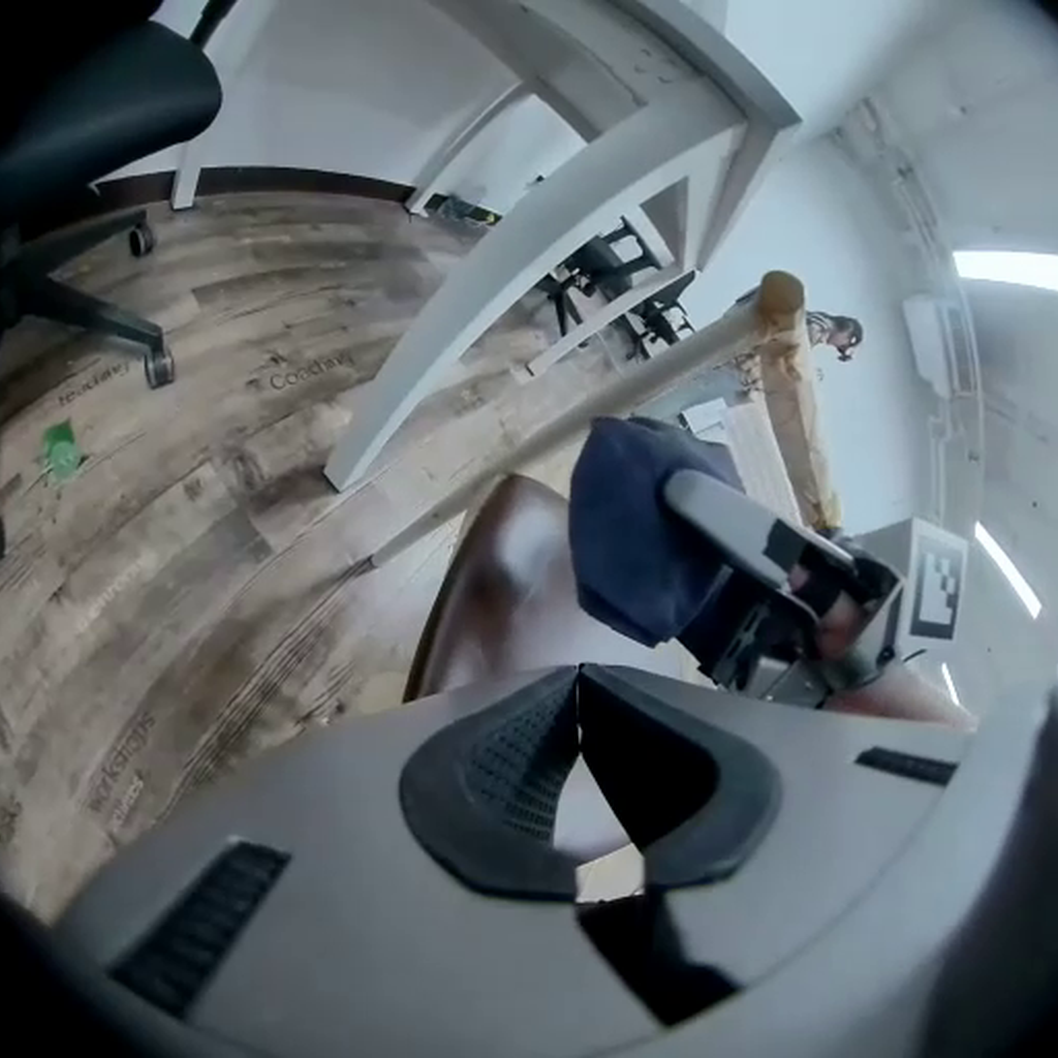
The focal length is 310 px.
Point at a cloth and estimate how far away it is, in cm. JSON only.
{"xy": [643, 567], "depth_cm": 15.7}
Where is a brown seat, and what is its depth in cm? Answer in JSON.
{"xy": [505, 612], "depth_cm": 21.8}
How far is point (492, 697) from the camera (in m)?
0.083
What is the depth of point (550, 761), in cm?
8.6
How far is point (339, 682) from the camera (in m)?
0.400
